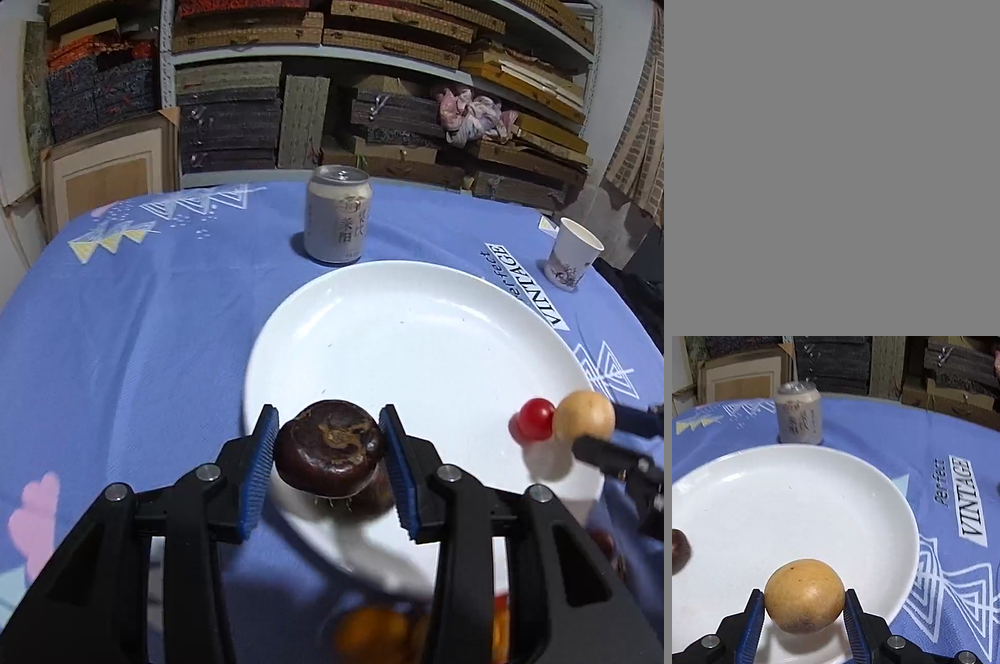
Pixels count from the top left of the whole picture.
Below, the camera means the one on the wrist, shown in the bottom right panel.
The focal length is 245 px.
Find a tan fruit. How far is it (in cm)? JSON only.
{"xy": [805, 595], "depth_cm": 10.6}
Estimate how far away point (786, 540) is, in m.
0.218
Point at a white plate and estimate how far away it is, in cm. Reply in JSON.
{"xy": [803, 509], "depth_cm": 24.3}
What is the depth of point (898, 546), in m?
0.182
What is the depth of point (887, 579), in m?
0.166
